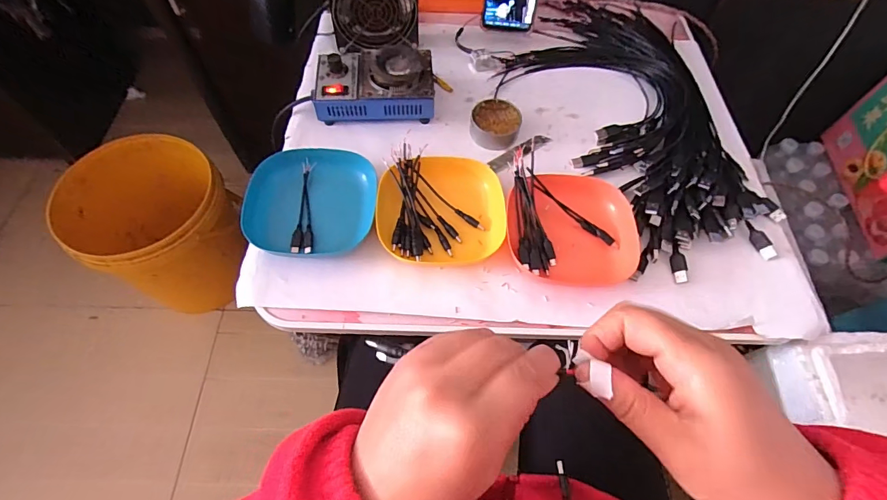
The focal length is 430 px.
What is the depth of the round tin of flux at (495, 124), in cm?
55.8
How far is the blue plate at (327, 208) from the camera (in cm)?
48.7
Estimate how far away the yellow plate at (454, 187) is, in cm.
48.7
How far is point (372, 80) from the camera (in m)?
0.53
